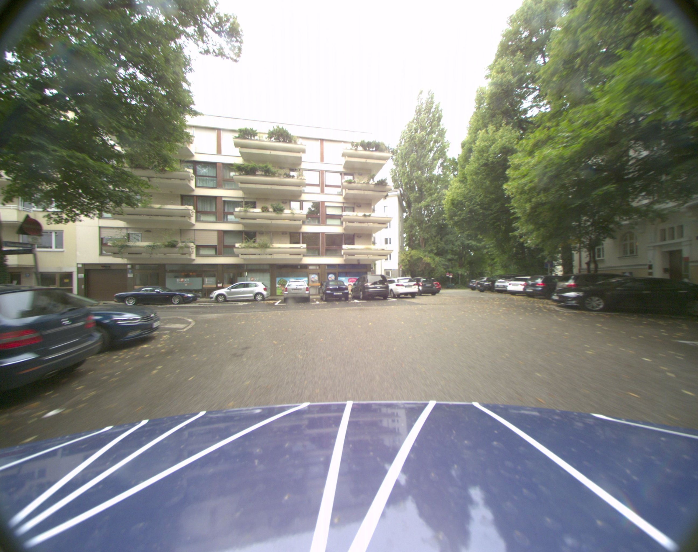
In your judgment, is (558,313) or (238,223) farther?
(238,223)

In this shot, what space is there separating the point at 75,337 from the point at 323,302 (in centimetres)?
1311

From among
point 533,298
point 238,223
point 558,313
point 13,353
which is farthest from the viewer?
point 238,223

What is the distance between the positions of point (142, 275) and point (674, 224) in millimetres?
39947

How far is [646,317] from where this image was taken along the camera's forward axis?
9.26m

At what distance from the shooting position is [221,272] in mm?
19965

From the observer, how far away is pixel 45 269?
57.8ft

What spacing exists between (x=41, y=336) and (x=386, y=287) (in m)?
14.6

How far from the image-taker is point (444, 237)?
44.5 metres

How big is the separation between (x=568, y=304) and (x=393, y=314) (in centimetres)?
748

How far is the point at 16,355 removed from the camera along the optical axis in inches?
120

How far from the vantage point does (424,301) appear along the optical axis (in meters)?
15.5

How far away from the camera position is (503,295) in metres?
19.0

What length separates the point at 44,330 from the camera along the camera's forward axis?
3.44 metres

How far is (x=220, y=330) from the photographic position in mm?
8068

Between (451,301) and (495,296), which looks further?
(495,296)

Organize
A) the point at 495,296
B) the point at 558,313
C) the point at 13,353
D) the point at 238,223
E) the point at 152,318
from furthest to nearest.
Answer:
1. the point at 238,223
2. the point at 495,296
3. the point at 558,313
4. the point at 152,318
5. the point at 13,353

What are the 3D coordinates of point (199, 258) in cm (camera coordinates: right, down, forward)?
(-1207, -162, 1956)

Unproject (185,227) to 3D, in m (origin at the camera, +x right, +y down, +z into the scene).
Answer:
(-13.02, -3.99, 19.33)

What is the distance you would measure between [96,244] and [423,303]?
78.0 ft

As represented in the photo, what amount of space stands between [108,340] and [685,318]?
717 inches

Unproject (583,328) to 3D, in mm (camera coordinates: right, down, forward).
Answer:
(6920, 1460, 7266)

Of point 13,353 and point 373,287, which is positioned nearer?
point 13,353
